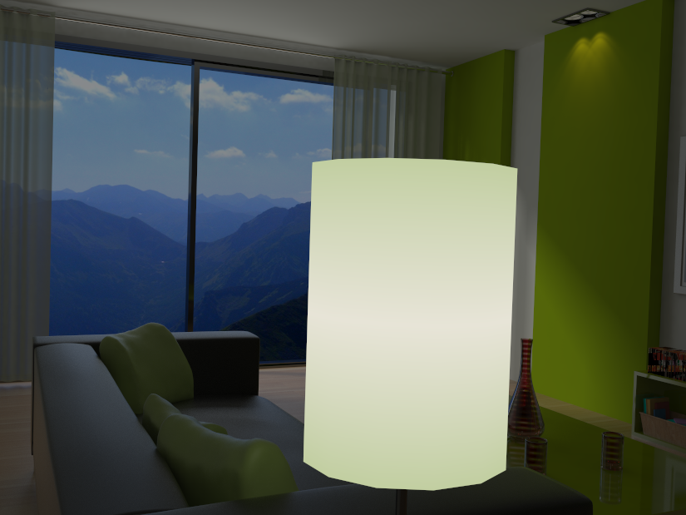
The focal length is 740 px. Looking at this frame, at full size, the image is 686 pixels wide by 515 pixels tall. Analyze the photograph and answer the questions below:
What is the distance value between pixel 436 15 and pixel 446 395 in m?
4.53

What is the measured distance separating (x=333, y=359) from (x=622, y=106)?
14.0 feet

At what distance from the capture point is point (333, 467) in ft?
3.02

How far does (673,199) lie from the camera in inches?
173

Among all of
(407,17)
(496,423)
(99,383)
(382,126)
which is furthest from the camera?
(382,126)

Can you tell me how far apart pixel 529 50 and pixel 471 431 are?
5.29 metres

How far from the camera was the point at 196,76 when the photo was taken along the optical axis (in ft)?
19.0

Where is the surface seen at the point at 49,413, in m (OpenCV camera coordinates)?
(-0.82, 0.44, 2.11)

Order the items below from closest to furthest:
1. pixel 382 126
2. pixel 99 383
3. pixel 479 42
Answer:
pixel 99 383 → pixel 479 42 → pixel 382 126

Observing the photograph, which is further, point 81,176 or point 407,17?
point 81,176

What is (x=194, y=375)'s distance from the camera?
3498mm

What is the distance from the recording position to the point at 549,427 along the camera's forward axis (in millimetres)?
3100

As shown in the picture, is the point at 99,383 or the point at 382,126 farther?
the point at 382,126

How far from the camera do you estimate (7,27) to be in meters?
5.14

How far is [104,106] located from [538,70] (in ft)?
25.6

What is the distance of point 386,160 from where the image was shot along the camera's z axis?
2.86 ft

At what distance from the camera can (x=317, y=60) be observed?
614cm

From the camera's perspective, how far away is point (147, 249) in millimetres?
11747

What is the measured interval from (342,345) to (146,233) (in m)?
11.3

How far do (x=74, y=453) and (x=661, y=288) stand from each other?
3.76 meters

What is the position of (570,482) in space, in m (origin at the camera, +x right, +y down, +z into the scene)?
(0.75, 0.74, 2.41)

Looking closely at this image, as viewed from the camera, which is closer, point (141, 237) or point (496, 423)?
point (496, 423)

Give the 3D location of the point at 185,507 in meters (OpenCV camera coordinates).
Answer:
(-0.30, 0.48, 1.43)
